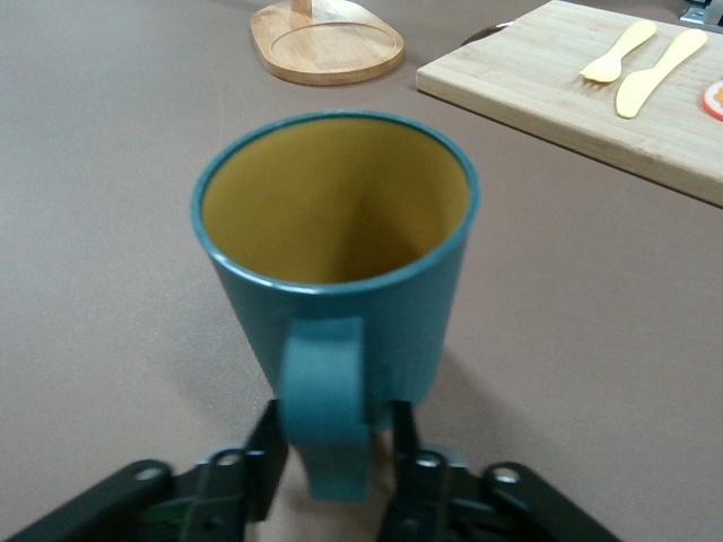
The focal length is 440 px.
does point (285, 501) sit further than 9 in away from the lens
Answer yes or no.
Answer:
no
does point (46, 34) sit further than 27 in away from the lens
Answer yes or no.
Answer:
no
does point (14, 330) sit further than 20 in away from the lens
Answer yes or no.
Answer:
no
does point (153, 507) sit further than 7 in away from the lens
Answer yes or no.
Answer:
no
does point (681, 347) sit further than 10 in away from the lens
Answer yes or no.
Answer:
no
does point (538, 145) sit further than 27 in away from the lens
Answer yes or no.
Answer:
no
